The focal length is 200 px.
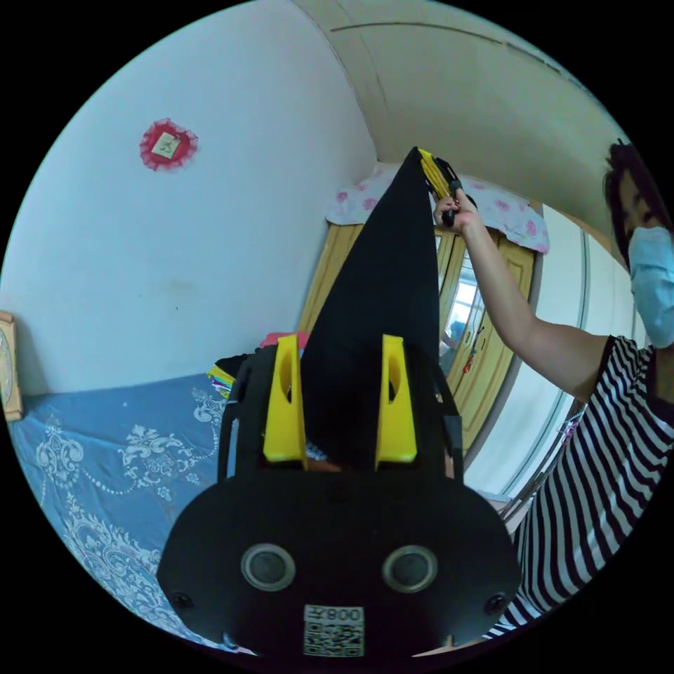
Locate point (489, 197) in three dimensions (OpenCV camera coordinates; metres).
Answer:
(1.132, -1.130, 0.992)

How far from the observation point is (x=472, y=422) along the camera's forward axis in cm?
129.6

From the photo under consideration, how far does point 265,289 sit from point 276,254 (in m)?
0.253

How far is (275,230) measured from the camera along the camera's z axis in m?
1.130

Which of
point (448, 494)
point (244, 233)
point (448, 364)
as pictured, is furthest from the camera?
point (448, 364)

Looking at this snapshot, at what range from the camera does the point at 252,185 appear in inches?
32.71

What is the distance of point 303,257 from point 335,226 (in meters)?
0.444

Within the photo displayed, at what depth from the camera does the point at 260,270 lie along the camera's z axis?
1158mm

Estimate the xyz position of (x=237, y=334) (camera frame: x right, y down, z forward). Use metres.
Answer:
(-0.659, -0.067, 1.153)

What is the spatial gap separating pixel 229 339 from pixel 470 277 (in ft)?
5.737

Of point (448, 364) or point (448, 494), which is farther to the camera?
point (448, 364)

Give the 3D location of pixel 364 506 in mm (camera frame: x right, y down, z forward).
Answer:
(6, 44, 43)

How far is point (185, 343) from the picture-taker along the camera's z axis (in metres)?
0.842

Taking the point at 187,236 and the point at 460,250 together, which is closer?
the point at 187,236

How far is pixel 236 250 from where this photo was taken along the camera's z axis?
947mm

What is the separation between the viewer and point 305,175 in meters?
1.098

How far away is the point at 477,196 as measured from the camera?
3.376ft

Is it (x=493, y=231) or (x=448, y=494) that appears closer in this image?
(x=448, y=494)

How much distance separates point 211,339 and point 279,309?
1.905ft

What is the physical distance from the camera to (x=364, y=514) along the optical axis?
4.2 centimetres

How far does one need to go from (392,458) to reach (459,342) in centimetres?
154.3

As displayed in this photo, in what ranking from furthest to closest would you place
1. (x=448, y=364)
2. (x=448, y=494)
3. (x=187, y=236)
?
1. (x=448, y=364)
2. (x=187, y=236)
3. (x=448, y=494)

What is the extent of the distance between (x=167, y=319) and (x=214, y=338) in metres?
0.316
